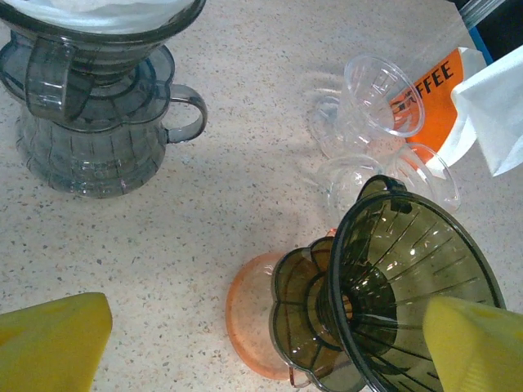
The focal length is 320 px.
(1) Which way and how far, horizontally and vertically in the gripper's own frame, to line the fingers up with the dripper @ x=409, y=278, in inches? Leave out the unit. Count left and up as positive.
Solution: [-3.4, -2.4]
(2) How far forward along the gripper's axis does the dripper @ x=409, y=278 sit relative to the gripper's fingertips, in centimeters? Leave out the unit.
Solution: 8.4
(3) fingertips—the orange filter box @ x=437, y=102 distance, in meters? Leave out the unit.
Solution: 0.410
